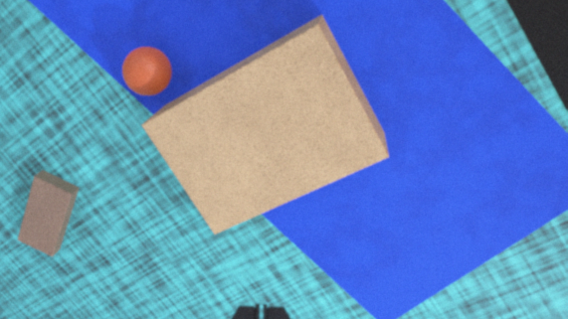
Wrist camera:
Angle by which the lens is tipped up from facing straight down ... 24 degrees
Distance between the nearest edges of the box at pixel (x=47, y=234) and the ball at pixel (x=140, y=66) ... 13 cm
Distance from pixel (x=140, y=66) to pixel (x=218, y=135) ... 8 cm
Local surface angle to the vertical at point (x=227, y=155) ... 90 degrees
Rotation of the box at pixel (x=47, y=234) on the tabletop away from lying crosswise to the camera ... 65 degrees
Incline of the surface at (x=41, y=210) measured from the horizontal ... 0 degrees
